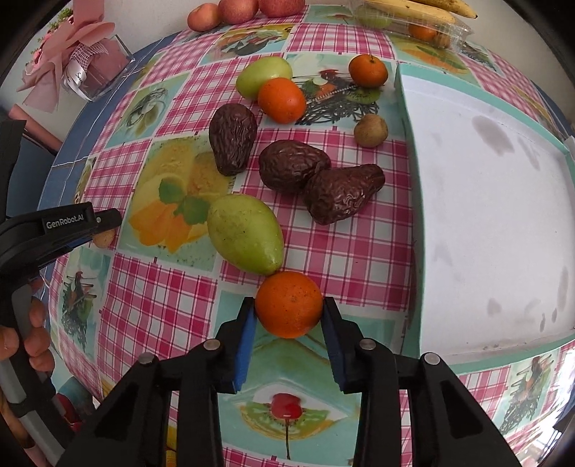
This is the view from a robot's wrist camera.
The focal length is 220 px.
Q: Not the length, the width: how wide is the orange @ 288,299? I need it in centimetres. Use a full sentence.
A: The span of the orange @ 288,299 from edge to edge is 3.5 centimetres.
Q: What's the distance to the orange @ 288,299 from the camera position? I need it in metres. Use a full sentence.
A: The depth of the orange @ 288,299 is 0.106 metres.
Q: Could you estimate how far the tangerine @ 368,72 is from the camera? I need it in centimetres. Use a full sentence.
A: From the viewpoint of this photo, the tangerine @ 368,72 is 13.5 centimetres away.
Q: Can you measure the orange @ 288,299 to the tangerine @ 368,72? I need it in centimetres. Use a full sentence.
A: The distance of the orange @ 288,299 from the tangerine @ 368,72 is about 19.0 centimetres.
